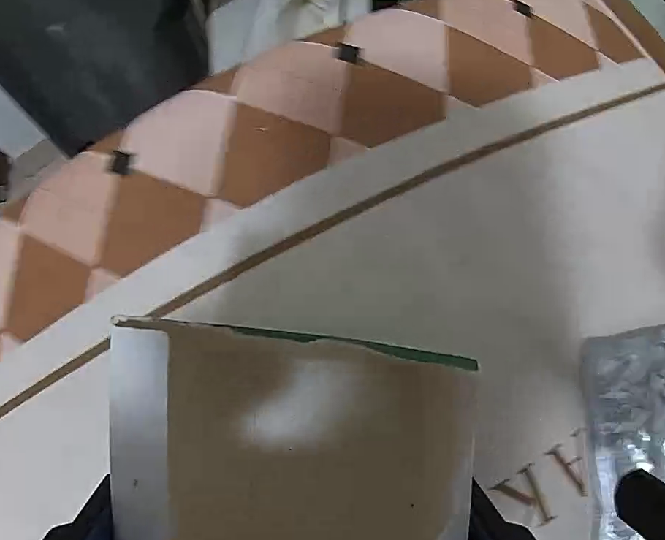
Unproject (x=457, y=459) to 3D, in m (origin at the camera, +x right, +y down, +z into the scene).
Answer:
(0.026, 0.038, 0.083)

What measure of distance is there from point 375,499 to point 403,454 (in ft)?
0.035

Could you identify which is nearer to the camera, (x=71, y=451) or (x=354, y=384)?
(x=354, y=384)

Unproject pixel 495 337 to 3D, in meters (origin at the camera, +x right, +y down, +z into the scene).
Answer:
(0.064, 0.024, 0.167)

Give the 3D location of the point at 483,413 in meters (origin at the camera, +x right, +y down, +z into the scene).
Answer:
(0.059, 0.052, 0.159)

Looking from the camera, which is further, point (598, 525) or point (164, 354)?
point (598, 525)

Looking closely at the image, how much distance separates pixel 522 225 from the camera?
0.180m

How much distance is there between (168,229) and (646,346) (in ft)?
0.709

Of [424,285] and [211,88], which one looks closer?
[424,285]

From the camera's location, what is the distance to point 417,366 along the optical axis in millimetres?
87

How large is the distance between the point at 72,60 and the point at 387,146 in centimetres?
74.7

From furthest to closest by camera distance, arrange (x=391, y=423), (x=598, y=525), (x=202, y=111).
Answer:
(x=202, y=111) > (x=598, y=525) > (x=391, y=423)

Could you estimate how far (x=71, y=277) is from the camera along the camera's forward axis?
0.573ft

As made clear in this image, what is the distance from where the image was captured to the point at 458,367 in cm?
8.8

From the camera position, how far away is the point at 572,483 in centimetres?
15.0

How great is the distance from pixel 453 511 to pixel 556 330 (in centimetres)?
11.3

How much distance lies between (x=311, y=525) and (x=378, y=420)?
2.6 centimetres

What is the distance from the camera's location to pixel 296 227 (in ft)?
0.586

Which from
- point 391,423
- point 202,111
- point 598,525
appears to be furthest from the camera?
point 202,111

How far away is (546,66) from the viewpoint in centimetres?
20.7

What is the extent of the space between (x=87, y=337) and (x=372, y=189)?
134 mm

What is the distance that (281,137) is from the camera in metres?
0.191

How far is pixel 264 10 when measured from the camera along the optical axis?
0.510 metres
